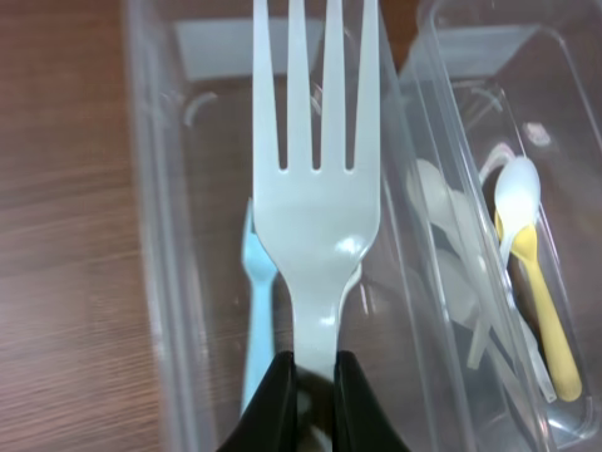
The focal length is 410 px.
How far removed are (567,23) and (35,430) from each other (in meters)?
0.424

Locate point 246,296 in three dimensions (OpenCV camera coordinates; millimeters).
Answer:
(-36, 48, 278)

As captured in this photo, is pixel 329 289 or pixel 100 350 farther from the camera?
pixel 100 350

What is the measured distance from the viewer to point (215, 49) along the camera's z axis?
0.267 m

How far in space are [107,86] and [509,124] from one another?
317mm

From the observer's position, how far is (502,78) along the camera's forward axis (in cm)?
34.5

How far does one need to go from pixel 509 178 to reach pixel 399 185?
8.8cm

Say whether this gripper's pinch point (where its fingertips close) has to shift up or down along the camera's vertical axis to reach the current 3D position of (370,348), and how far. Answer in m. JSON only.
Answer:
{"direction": "down", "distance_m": 0.051}

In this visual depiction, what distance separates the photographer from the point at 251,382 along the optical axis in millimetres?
267

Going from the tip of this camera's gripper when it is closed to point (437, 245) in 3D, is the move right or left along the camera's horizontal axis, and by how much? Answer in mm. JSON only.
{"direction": "right", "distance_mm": 99}

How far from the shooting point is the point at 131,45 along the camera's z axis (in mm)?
304

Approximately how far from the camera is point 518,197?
305 millimetres

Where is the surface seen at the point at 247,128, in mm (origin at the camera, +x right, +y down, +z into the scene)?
(-39, -72, 303)

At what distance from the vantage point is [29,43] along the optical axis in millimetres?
294

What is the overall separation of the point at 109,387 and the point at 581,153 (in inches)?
15.97

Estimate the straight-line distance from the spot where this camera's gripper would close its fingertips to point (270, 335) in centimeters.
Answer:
18.4

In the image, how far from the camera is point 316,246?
0.092m

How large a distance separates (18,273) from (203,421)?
14.9 cm

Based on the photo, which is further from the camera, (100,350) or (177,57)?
(177,57)

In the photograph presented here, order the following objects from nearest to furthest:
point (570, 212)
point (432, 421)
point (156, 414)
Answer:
1. point (156, 414)
2. point (432, 421)
3. point (570, 212)

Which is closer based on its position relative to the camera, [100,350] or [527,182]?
[100,350]

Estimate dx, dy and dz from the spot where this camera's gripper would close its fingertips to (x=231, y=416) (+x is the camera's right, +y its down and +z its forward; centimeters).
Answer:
(-4.8, 8.7, 16.6)

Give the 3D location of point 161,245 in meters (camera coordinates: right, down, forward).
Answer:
(-0.093, 0.013, 0.277)

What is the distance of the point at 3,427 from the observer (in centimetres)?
24.3

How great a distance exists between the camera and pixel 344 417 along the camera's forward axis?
0.068 metres

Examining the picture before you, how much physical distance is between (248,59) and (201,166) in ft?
0.266

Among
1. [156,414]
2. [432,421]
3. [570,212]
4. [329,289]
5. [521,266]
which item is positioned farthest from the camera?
[570,212]
